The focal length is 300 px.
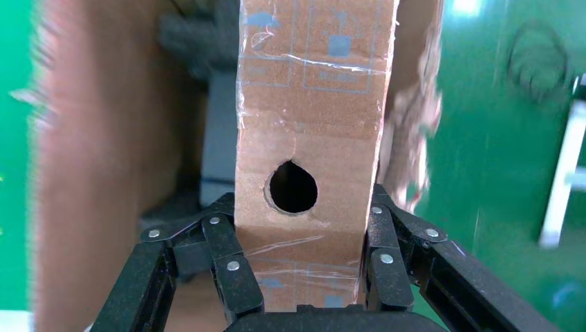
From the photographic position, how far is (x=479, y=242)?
465mm

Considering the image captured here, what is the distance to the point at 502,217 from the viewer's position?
0.460 metres

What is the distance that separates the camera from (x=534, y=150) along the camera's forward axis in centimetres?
44.5

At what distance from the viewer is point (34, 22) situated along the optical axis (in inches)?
15.79

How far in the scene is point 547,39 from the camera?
423 mm

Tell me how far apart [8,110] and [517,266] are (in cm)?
78.8

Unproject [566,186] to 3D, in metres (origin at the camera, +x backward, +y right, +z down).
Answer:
(-0.453, 0.411, 0.026)

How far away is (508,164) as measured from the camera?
44.8 cm

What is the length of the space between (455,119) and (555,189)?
0.630 ft

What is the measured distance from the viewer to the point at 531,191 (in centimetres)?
45.5

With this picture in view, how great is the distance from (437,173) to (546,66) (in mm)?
215

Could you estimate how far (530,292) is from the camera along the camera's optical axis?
1.570ft

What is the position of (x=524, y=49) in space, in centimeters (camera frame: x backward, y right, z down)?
(-42.4, 32.6, -17.0)

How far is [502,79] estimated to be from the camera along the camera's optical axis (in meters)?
0.430

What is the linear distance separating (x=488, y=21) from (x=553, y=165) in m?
0.235

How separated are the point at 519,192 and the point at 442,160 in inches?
5.18

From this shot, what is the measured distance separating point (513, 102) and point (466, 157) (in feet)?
0.334

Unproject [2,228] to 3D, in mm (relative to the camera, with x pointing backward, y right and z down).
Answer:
(-435, -426, 86)
